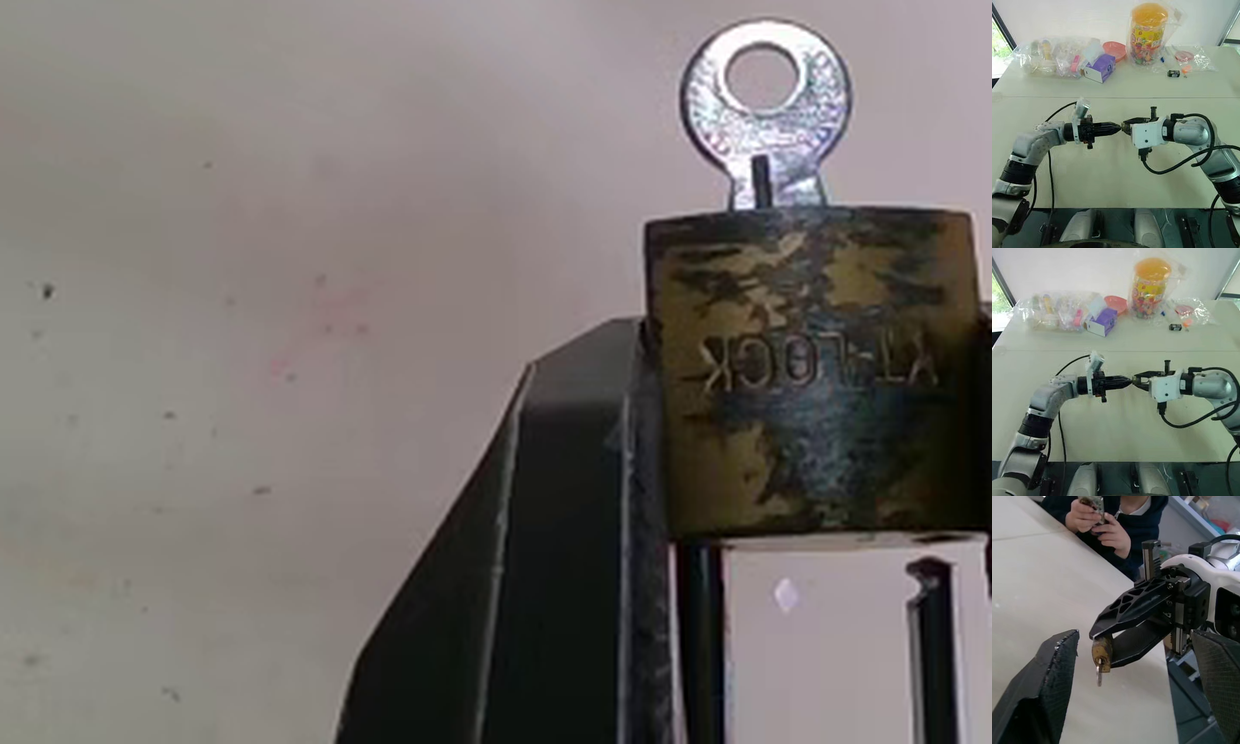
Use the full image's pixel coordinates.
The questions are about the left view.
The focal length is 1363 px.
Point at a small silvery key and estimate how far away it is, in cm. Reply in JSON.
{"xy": [767, 115], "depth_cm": 11.1}
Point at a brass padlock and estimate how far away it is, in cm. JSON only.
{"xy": [815, 413], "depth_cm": 9.3}
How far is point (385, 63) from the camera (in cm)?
18.5
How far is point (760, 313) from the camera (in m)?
0.096
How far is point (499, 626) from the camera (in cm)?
6.6
